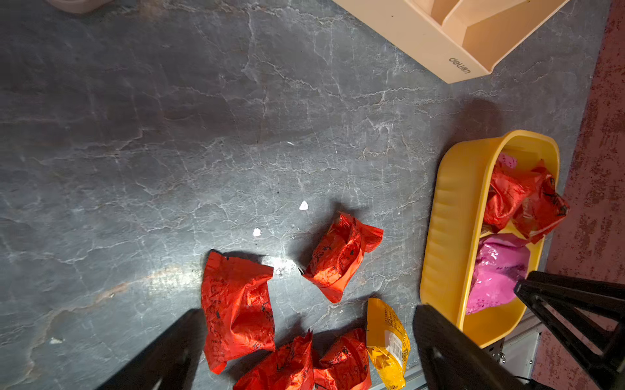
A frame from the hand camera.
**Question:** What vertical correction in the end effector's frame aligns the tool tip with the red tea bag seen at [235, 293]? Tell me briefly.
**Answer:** The gripper should go 48 millimeters down.

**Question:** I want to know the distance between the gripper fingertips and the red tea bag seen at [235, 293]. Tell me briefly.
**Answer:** Close to 90 millimeters.

